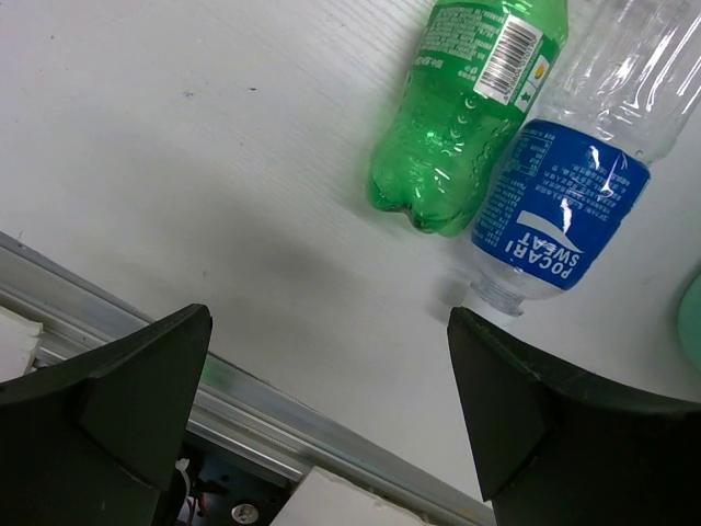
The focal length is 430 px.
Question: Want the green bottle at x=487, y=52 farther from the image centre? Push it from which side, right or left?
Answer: Left

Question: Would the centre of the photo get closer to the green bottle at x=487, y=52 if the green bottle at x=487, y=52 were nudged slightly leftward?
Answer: Yes

